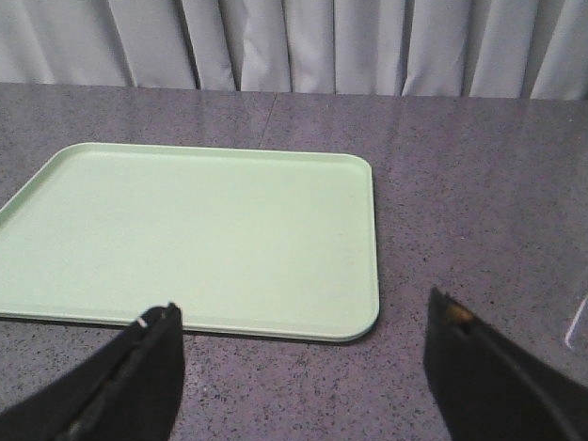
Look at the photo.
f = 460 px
Input: pixel (555,94) or pixel (227,374) nearer to camera
Options: pixel (555,94) | pixel (227,374)
Output: pixel (227,374)
Input: From the camera, how far is pixel (439,335)?
Options: 10.5 centimetres | 17.5 centimetres | 6.4 centimetres
Output: 10.5 centimetres
Input: How far is pixel (33,215) from me, looking through this camera?
Options: 47.7 centimetres | 79.2 centimetres
Output: 47.7 centimetres
Input: Next: depth of pixel (532,143) minus depth of pixel (498,192).
Options: 2.9 centimetres | 8.2 centimetres | 1.8 centimetres | 4.9 centimetres
Output: 8.2 centimetres
